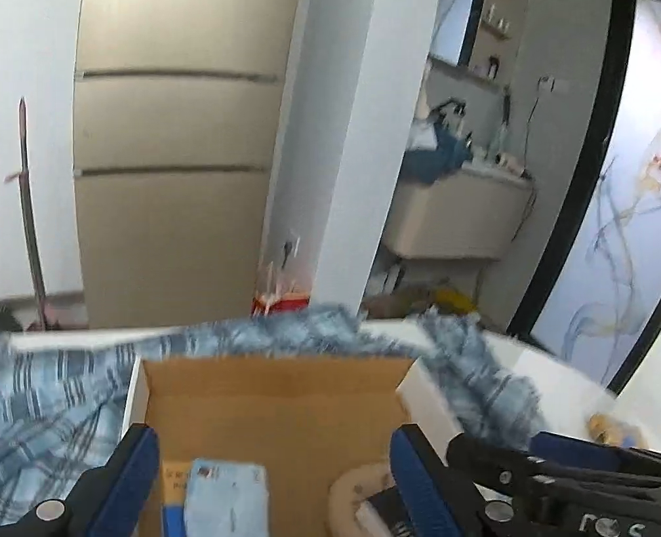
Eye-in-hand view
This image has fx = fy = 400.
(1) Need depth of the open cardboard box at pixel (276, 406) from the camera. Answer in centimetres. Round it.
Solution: 32
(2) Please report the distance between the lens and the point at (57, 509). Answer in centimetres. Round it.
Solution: 6
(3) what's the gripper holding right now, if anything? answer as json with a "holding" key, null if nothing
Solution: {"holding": null}
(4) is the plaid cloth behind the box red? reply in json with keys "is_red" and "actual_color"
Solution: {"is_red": false, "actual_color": "blue"}
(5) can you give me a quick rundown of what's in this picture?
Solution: an open cardboard box with a few items inside sits on a white surface, with a blue plaid cloth bunched up around it and gripper jaws in the foreground. behind it there's a beige panelled door and a white wall. off to the right you can see a washbasin area with bottles and a black-framed panel with a painted design.
